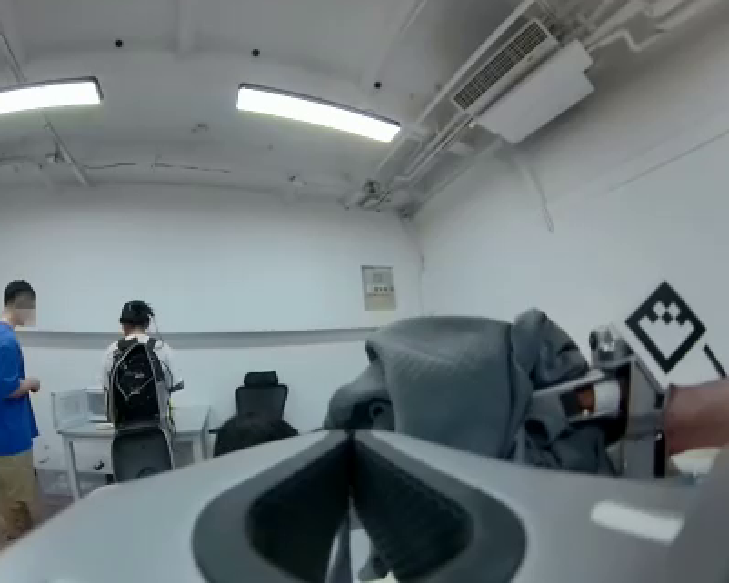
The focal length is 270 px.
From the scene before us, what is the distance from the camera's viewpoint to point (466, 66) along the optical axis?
1529mm

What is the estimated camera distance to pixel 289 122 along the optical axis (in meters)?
2.296

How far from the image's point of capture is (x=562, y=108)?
66.75 inches

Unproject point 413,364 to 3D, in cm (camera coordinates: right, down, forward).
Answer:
(3.1, 4.5, 16.7)

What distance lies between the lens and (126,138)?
1.899 meters

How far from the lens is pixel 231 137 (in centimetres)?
229.1

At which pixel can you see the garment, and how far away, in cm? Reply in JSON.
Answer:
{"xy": [453, 385], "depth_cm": 15.6}

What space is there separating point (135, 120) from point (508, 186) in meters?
3.580

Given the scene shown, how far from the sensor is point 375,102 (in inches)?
88.68

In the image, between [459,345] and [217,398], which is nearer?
[459,345]

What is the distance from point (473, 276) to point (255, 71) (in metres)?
2.818

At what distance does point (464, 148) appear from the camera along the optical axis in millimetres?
2657

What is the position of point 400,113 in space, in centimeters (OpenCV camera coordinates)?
(37.3, -173.7, 240.2)

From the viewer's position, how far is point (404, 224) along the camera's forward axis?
146.36 inches

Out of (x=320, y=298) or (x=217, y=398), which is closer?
(x=217, y=398)

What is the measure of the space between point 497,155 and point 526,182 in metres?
0.503

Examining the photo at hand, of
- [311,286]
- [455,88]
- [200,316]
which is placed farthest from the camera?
[311,286]

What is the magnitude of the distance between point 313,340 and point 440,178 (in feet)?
7.983
